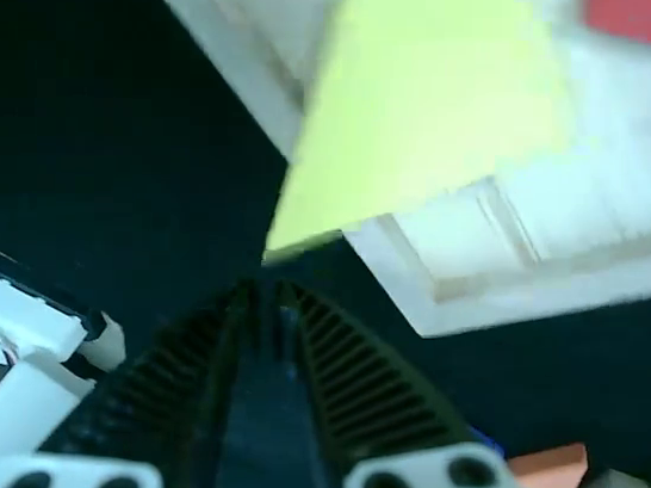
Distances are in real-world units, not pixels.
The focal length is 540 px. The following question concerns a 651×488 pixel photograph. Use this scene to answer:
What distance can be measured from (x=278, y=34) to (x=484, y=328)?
0.098m

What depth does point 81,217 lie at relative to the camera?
0.543 feet

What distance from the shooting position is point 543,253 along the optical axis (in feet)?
0.443

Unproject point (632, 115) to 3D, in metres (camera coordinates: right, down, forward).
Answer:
(0.059, -0.025, 0.108)

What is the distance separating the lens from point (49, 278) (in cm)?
19.1

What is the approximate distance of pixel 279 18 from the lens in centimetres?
10.9

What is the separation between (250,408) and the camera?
215 mm

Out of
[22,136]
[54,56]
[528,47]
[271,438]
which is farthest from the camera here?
[271,438]

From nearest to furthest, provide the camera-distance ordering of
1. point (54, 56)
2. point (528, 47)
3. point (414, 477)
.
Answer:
point (414, 477), point (528, 47), point (54, 56)

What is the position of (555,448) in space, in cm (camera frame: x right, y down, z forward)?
(7.5, 6.7, 18.6)

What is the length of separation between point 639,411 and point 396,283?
8.2 centimetres

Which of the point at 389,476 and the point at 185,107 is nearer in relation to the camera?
the point at 389,476

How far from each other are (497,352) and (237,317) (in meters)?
0.085

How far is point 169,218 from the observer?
0.157 m

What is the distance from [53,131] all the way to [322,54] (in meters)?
0.082

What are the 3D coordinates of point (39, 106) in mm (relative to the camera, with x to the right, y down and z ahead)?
(-76, -36, 140)

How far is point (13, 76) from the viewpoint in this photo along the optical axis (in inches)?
5.30

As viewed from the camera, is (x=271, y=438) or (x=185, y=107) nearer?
(x=185, y=107)

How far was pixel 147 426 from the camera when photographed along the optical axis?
0.086m

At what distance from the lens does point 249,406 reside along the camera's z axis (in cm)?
21.5

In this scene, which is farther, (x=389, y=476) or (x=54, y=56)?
(x=54, y=56)

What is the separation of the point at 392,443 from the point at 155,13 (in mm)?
98
